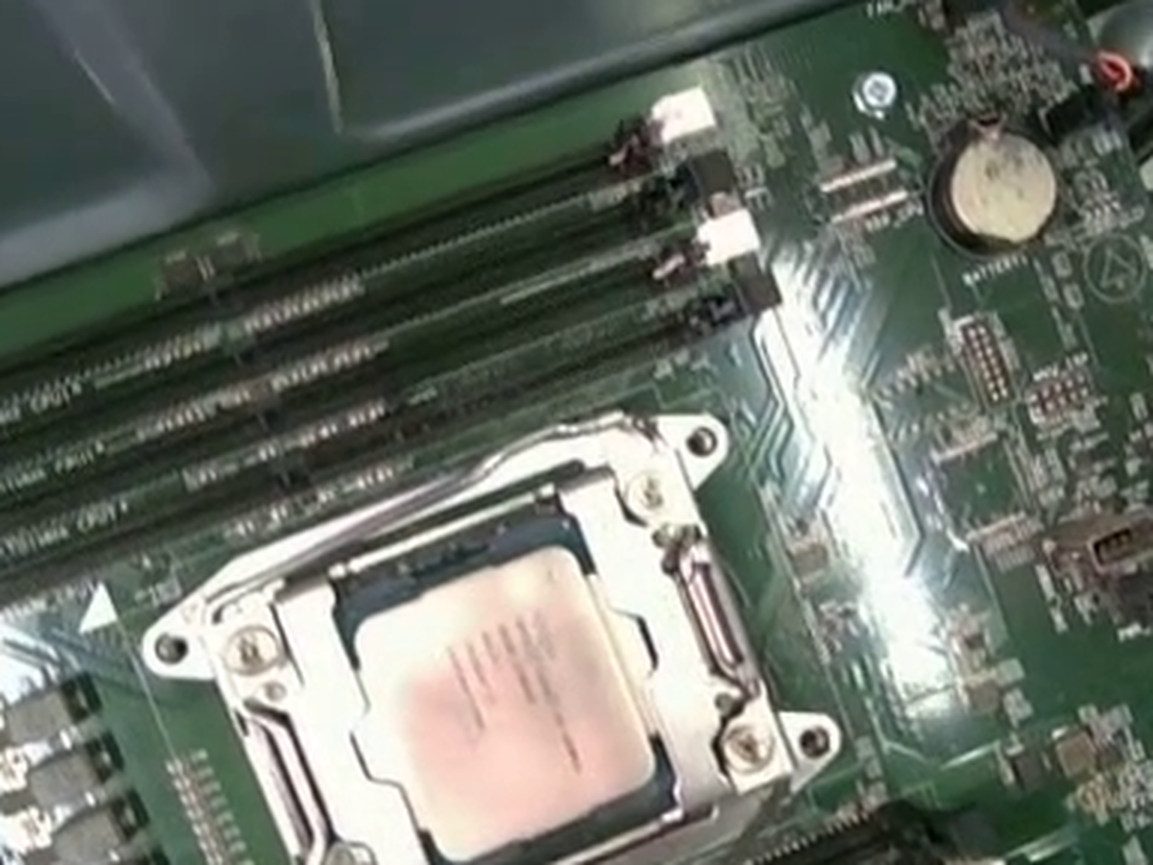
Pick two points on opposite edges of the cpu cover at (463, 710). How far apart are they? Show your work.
True span: about 8.4 cm
Edge pixels: (264, 792), (736, 600)
Span in pixels = sqrt((736 - 264)^2 + (792 - 600)^2) = 510 px
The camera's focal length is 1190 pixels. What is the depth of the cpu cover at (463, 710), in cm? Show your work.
Depth = focal length * true span / span in pixels = 1190 * 8.4 / 510 = 19.6 cm
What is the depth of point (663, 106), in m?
0.187
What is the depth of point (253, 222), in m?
0.194
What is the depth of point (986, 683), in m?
0.213
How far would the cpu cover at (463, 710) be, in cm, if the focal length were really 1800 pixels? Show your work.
Depth = focal length * true span / span in pixels = 1800 * 8.4 / 510 = 29.6 cm
